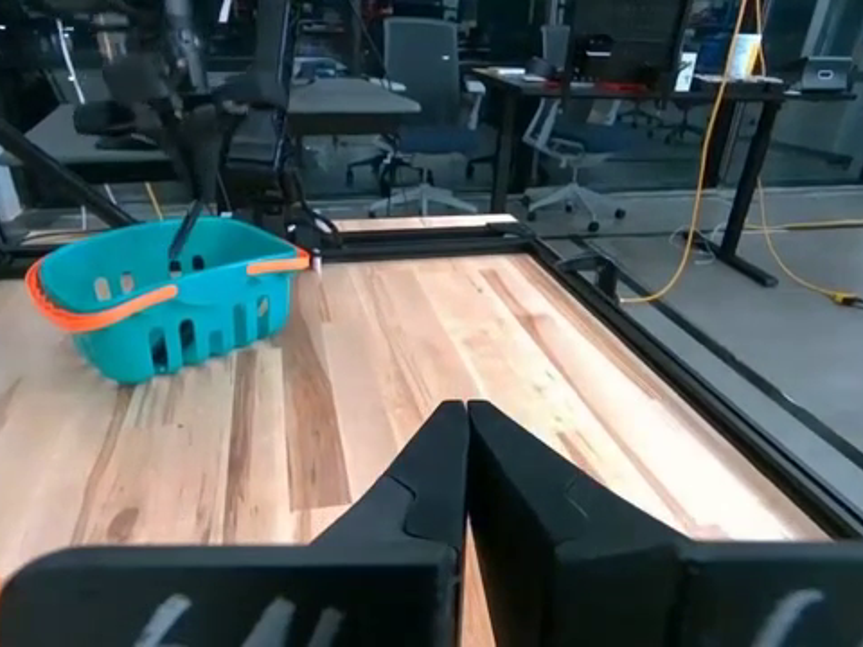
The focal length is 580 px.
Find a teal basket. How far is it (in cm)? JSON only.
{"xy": [159, 313], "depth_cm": 49.5}
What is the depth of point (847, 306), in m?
2.780
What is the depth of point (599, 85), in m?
2.320
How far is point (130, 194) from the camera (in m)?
1.107
